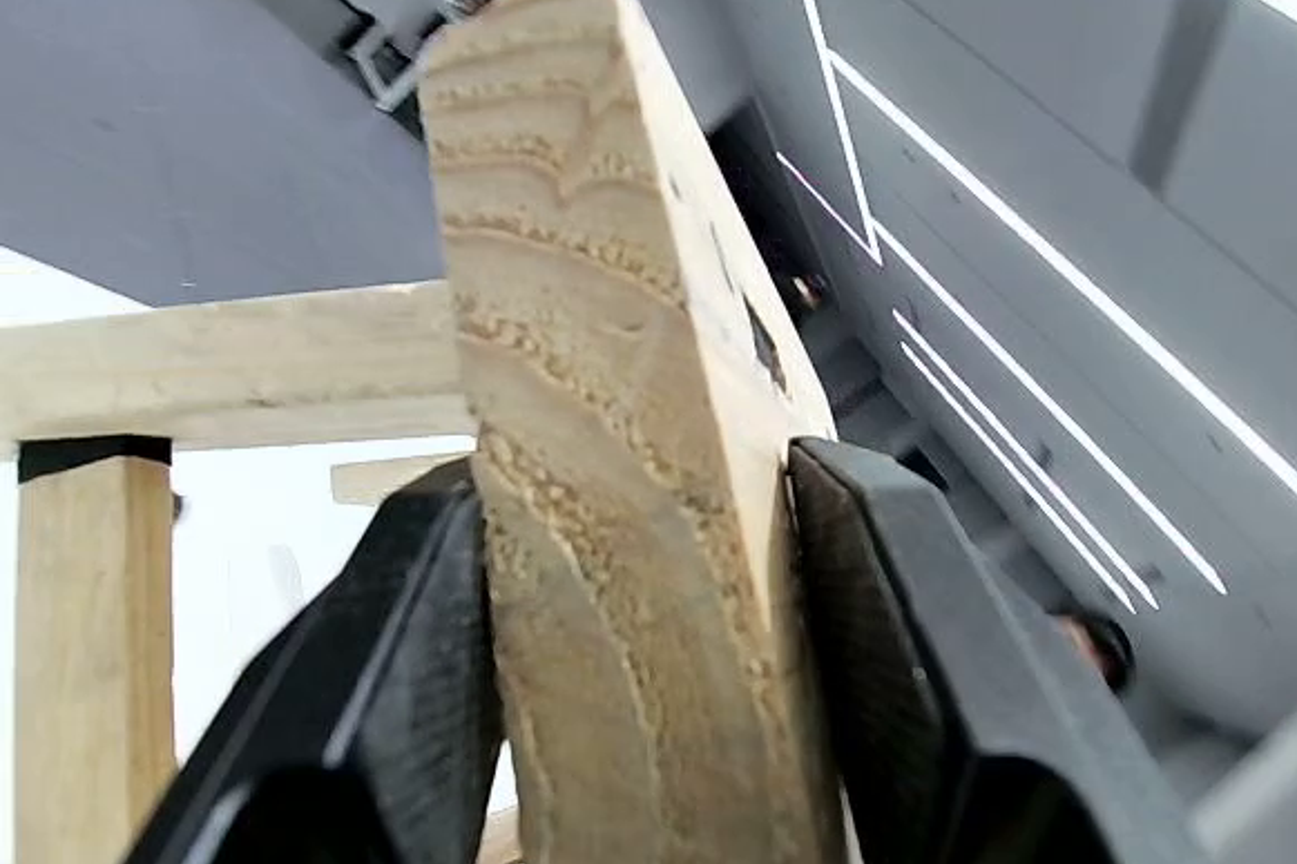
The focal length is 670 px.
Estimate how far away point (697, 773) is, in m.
0.064
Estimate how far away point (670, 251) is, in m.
0.076
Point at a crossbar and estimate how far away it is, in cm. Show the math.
Pixel: (224, 360)
Edge pixels: (225, 301), (235, 444)
Apparent size = √((235 - 225)² + (444 - 301)²) = 143 px
Real size ≈ 2.9 cm
Distance from the camera = focal length · real size / apparent size = 670 · 2.9 / 143 = 13.6 cm
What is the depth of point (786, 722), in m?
0.063
